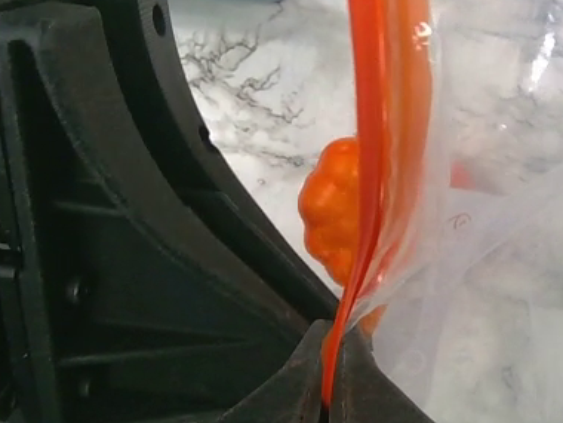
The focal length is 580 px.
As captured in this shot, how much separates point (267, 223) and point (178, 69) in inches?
1.84

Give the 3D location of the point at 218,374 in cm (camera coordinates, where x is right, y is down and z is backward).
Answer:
(-1.6, 4.3, -15.4)

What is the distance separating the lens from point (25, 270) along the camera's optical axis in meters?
0.129

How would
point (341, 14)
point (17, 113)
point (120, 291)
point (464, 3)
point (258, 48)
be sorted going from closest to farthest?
point (17, 113), point (120, 291), point (464, 3), point (341, 14), point (258, 48)

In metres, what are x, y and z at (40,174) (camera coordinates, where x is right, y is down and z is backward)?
(-0.047, -0.007, -0.122)

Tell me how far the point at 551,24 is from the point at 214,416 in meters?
0.239

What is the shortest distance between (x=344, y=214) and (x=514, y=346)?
0.110 m

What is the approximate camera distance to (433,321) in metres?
0.298

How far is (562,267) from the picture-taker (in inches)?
10.35

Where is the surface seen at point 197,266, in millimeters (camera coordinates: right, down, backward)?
(-18, 12, -134)

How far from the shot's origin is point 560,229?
265 millimetres

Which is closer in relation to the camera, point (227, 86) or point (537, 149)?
point (537, 149)

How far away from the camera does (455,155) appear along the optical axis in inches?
11.71

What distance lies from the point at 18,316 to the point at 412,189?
95 millimetres

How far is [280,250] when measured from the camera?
162 millimetres

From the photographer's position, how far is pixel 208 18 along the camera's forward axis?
40.1 cm

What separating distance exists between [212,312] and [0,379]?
0.052m

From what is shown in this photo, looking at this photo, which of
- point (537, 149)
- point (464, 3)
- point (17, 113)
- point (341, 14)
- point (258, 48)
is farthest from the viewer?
point (258, 48)

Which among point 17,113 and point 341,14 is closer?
point 17,113

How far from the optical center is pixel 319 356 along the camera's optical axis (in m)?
0.116

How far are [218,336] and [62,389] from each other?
39mm

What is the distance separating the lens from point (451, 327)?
293 mm

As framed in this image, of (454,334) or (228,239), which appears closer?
(228,239)
